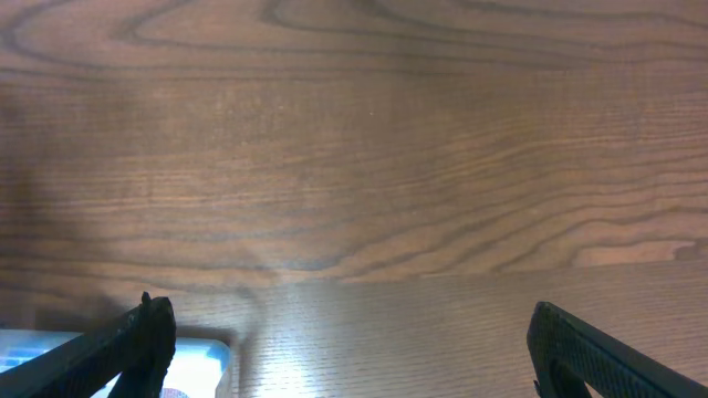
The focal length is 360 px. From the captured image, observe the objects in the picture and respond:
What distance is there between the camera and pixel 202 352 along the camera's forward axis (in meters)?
0.297

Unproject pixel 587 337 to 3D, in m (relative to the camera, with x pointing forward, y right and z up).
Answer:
(0.074, 0.049, -0.029)

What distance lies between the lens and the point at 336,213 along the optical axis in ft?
1.093

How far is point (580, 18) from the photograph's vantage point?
0.352m

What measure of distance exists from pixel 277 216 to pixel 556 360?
275 millimetres

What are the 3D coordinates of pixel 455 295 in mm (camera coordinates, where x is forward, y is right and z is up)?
(333, 97, -91)

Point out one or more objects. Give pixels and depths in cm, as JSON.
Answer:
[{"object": "blue-edged box", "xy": [200, 359], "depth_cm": 29.2}]

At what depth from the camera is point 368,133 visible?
0.338 m

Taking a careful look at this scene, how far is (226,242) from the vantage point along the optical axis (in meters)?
0.328

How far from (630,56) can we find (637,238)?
0.179 metres

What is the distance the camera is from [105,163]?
0.327 m

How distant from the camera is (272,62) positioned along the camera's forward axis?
338mm

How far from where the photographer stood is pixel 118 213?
1.068 feet

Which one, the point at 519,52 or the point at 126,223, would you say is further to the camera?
the point at 519,52

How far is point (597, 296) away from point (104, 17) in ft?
1.760

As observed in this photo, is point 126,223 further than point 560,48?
No

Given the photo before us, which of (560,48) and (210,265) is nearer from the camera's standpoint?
(210,265)

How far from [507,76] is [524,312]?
0.740ft
